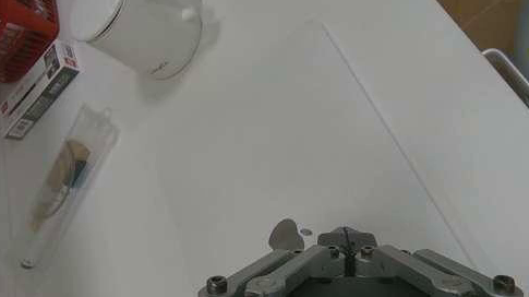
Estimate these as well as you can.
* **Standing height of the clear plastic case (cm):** 1.6
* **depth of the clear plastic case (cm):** 50.9
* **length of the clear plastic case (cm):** 20.8
